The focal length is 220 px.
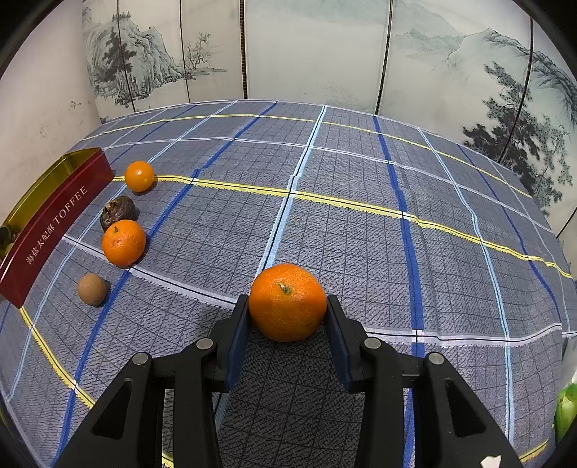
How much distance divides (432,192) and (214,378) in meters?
0.264

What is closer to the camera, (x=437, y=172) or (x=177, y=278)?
(x=177, y=278)

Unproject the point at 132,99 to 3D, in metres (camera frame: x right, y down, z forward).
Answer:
(-1.003, -0.944, 0.943)

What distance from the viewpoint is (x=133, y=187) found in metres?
0.188

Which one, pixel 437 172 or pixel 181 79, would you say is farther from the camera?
pixel 181 79

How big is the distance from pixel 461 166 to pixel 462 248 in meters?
0.224

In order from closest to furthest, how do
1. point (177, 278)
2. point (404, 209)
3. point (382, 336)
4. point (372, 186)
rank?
point (382, 336) → point (177, 278) → point (404, 209) → point (372, 186)

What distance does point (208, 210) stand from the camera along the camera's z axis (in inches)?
7.16

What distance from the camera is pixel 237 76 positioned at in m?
0.665

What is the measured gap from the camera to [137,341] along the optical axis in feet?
0.351

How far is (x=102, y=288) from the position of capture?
115mm

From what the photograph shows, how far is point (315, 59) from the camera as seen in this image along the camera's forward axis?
21.41 inches

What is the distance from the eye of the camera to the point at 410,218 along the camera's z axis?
17.8cm

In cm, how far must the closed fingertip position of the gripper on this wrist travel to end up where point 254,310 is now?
3.2

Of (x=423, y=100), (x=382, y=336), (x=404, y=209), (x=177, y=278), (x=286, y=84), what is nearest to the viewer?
(x=382, y=336)

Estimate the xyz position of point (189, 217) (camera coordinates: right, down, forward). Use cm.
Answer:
(-8.3, -2.4, 17.6)

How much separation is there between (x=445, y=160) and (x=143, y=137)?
0.538 meters

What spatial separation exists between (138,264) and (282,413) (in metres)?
0.144

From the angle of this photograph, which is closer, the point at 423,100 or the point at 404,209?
the point at 404,209

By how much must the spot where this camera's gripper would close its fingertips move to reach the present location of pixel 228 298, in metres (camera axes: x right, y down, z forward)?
(-0.037, -0.003, 0.001)

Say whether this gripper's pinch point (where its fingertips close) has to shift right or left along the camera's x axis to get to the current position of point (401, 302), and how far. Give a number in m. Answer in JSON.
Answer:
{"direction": "right", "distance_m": 0.074}

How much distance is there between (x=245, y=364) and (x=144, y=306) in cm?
7.8

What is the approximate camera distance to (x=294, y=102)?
1.342ft

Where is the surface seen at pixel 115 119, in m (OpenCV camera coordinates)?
(-0.588, -0.433, 0.499)

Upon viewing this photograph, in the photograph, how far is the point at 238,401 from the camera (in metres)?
0.092

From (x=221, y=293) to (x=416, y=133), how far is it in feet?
1.457

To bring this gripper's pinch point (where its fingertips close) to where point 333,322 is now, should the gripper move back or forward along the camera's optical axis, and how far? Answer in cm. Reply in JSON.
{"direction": "back", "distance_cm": 3.6}
